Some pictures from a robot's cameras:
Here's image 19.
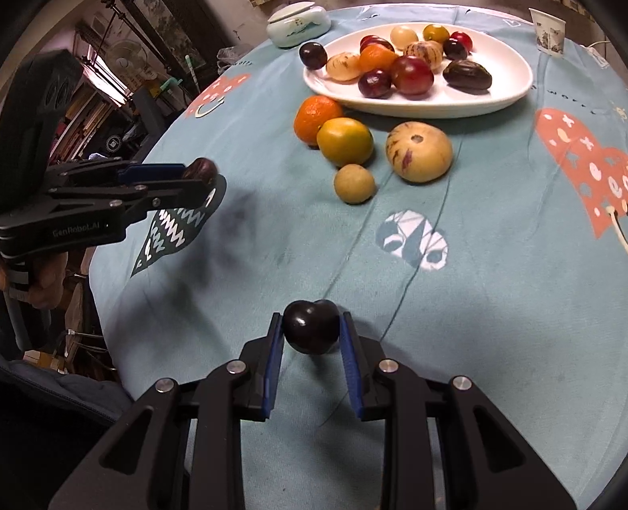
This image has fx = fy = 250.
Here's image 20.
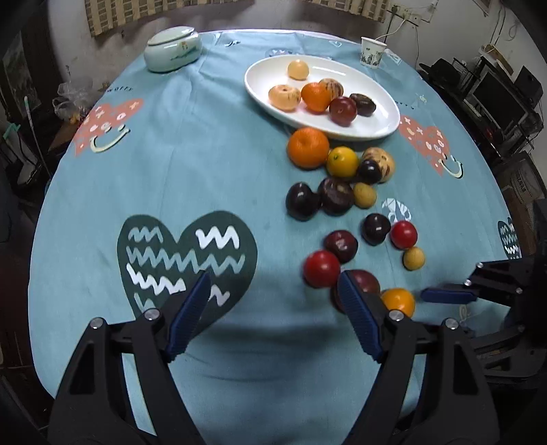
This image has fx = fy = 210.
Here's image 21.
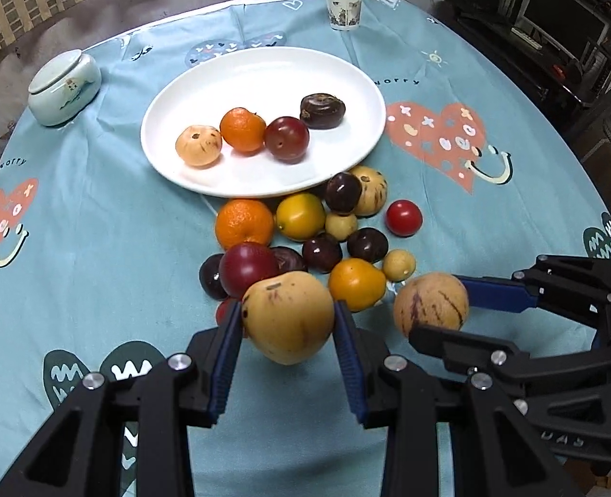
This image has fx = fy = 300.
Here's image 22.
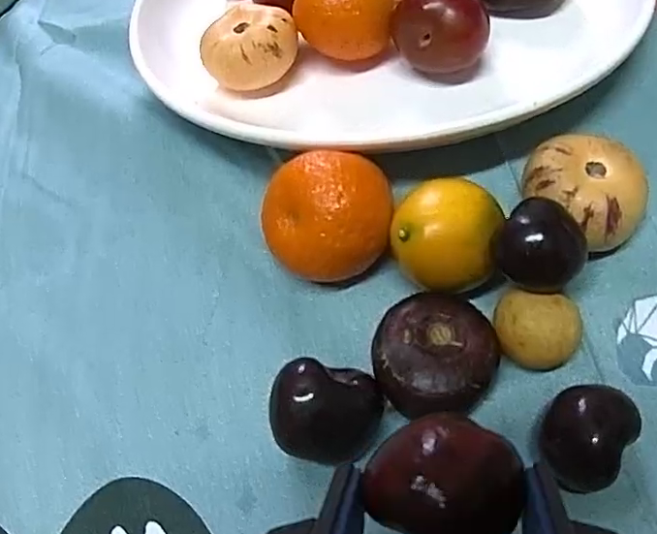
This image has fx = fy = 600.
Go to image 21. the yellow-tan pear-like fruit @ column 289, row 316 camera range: 11 cm
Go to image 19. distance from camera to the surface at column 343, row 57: 19 cm
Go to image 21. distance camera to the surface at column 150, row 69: 35 cm
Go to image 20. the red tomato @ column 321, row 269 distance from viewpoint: 16 cm
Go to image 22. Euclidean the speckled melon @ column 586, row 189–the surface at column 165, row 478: 17 cm
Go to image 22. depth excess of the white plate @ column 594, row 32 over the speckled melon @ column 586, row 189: 6 cm
